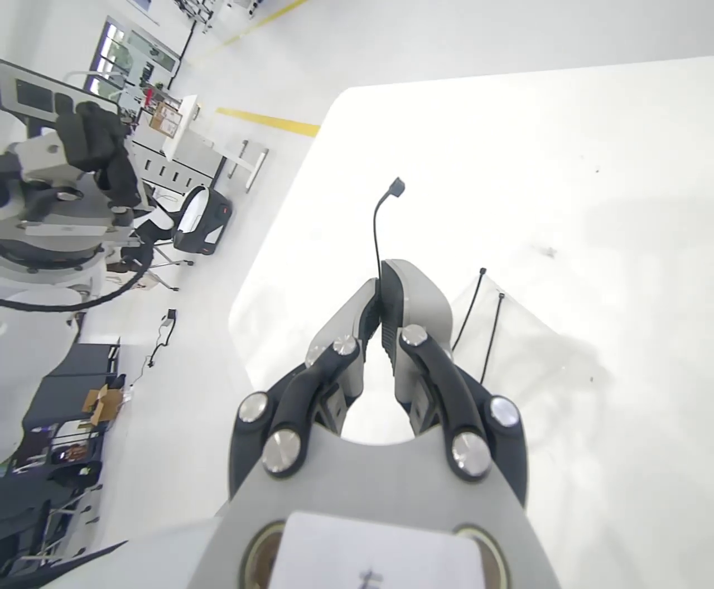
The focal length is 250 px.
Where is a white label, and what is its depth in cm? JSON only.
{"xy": [323, 551], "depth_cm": 4.4}
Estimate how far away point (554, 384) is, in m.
0.202
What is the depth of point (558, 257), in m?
0.222
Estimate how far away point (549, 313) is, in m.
0.215
